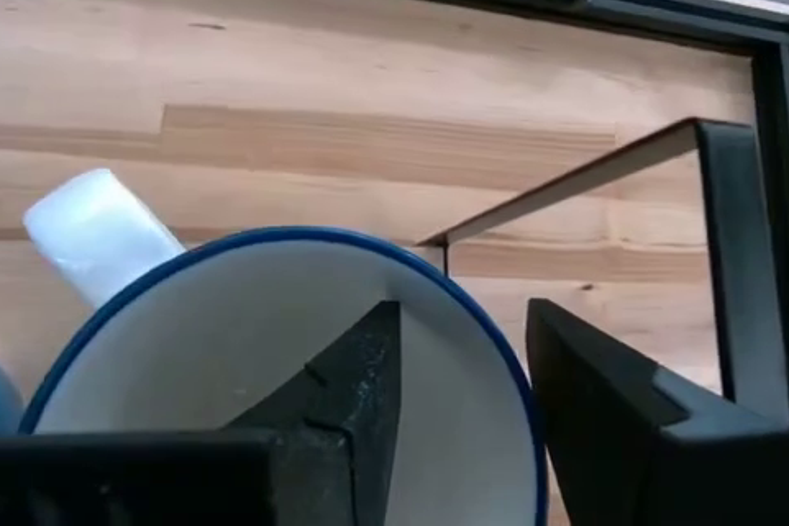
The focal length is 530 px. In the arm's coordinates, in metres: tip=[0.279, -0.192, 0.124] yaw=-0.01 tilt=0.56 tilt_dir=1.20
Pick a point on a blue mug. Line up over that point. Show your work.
Blue mug: pixel (250, 344)
Spot straight below the gripper: (473, 323)
Gap right in the image: about -0.045 m
Gap up in the image: about -0.004 m
Image right, in the arm's axes = (cos(yaw), sin(yaw)) = (cos(-0.01), sin(-0.01)) = (1.000, -0.010)
Image up, in the arm's axes = (-sin(yaw), cos(yaw)) = (0.010, 1.000)
Move = gap right * image right + gap up * image up = -0.045 * (1.000, -0.010) + (-0.004) * (0.010, 1.000) = (-0.045, -0.004) m
Goal = tip + move = (0.279, -0.192) + (-0.045, -0.004) = (0.234, -0.196) m
Distance to move = sqrt((-0.045)^2 + (-0.004)^2) = 0.045 m
Lined up before moving (within 0.02 m)? 0.045 >= 0.02, so no
